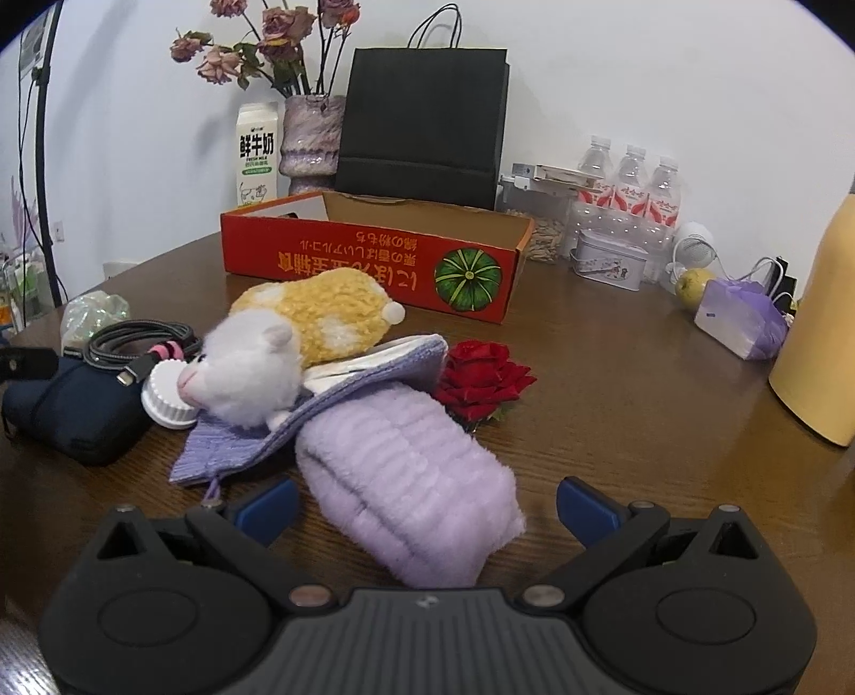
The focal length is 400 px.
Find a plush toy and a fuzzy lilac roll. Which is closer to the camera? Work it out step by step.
Plush toy: at (289, 342), depth ≈ 17.8 cm
Fuzzy lilac roll: at (412, 481), depth ≈ 13.7 cm
Depths: 13.7 < 17.8
Closer to the camera: fuzzy lilac roll
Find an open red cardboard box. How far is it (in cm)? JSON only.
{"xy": [374, 257], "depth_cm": 34.7}
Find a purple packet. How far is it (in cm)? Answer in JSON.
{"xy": [743, 321], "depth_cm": 36.8}
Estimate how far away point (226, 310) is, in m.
0.329
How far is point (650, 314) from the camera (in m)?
0.450
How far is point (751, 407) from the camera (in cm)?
28.6
